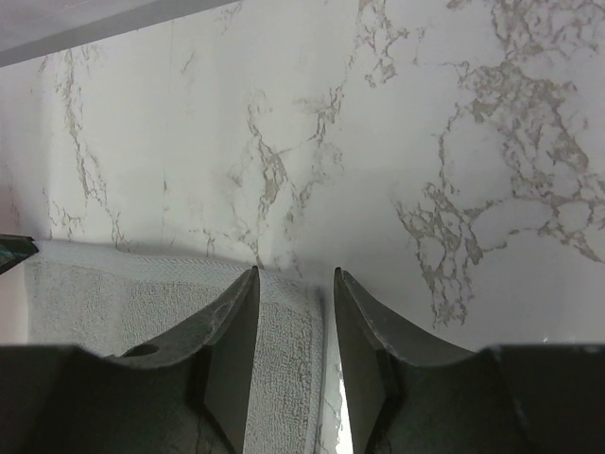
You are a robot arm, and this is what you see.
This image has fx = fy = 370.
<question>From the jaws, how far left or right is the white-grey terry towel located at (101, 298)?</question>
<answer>4.8 inches left</answer>
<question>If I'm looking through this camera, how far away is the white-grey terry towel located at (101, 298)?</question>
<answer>9.0 inches</answer>
